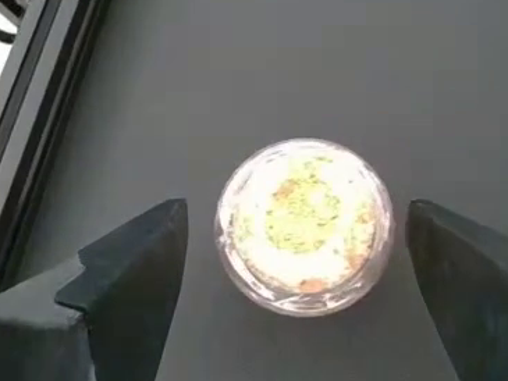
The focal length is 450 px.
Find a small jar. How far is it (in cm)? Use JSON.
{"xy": [305, 213], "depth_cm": 9.6}
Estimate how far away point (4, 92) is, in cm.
15.3
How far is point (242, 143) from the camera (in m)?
0.155
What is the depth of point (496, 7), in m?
0.157
